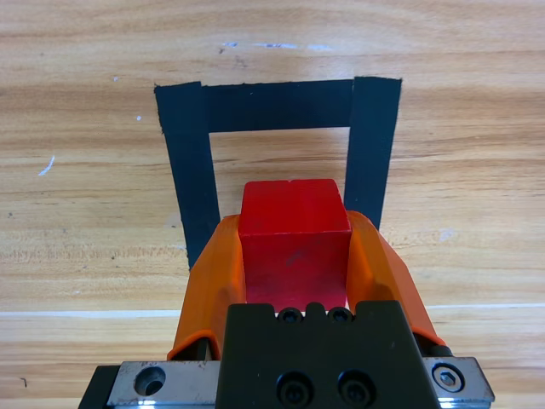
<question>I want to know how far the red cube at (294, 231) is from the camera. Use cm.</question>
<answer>11.6 cm</answer>
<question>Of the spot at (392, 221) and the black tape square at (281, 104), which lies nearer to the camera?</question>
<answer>the black tape square at (281, 104)</answer>
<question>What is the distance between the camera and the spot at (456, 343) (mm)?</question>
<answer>217 mm</answer>
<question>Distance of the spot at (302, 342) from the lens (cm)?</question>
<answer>7.0 cm</answer>
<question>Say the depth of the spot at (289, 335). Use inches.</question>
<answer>2.8 in</answer>
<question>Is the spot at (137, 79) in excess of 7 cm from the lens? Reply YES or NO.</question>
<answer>YES</answer>
